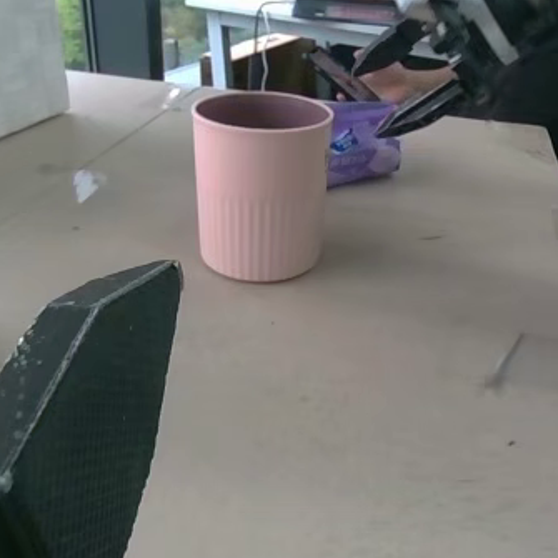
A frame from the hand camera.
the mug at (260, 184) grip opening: 7.6 cm
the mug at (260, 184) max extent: 12.2 cm
